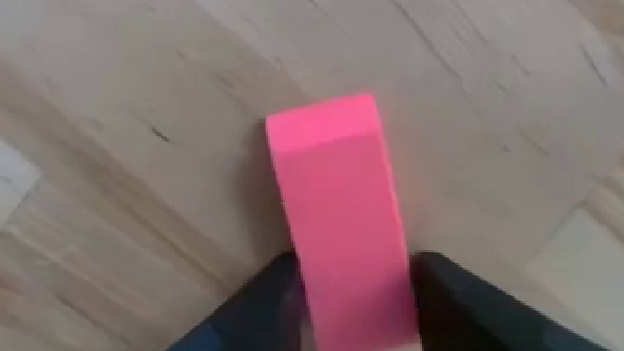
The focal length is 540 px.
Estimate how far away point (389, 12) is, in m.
0.092
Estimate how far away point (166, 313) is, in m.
0.102
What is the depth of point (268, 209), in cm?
9.9
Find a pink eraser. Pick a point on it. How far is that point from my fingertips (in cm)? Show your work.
Where the fingertips would meet: pixel (368, 274), depth: about 10.9 cm
Pink eraser: pixel (325, 134), depth: about 8.8 cm
Ahead = object depth - fingertip depth = 8.8 - 10.9 = -2.1 cm
Right of the fingertips: about -0.9 cm
Down from the fingertips: about -2.6 cm
Straight-line distance = sqrt(ahead^2 + right^2 + down^2) = sqrt((-2.1)^2 + (-0.9)^2 + (-2.6)^2) = 3.5 cm
